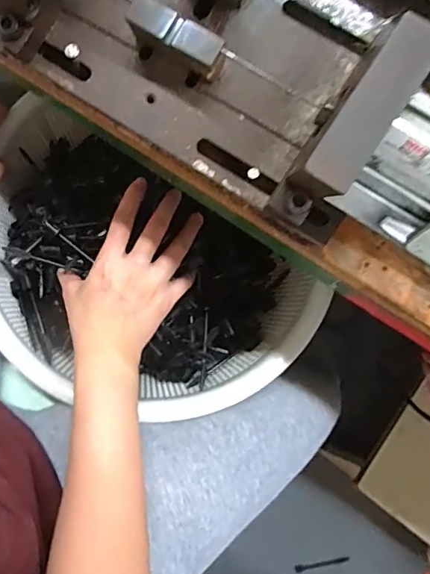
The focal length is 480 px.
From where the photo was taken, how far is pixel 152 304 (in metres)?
0.400

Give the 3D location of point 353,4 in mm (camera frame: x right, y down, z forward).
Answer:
(69, -148, 246)

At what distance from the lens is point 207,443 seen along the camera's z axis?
43.4 centimetres

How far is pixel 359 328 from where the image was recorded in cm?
103.9

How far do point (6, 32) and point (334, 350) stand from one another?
3.033 feet

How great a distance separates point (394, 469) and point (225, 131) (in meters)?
0.770

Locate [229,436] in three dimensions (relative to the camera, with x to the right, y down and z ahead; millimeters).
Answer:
(7, 125, 447)

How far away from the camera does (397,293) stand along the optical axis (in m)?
0.292

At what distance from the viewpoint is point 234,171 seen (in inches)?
10.37

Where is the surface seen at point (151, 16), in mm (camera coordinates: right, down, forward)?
(-32, -134, 220)

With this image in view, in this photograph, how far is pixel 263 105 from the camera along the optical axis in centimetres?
25.6

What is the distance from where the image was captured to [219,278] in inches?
19.08

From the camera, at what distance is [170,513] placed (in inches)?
15.52

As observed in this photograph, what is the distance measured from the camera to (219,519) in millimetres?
424

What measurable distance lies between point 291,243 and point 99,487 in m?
0.201

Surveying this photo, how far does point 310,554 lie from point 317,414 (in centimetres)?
63.1

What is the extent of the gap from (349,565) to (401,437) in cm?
31.0

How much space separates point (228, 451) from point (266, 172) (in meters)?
0.268
